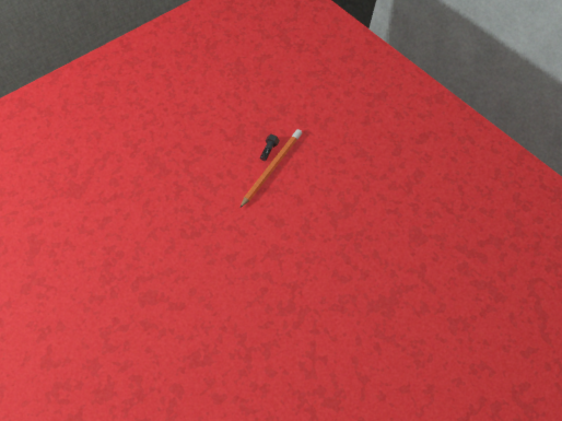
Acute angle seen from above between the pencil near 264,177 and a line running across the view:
57°
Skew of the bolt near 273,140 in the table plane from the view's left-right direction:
68°
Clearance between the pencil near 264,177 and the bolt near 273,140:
0.005 m
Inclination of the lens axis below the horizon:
63°
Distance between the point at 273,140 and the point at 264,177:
0.044 m
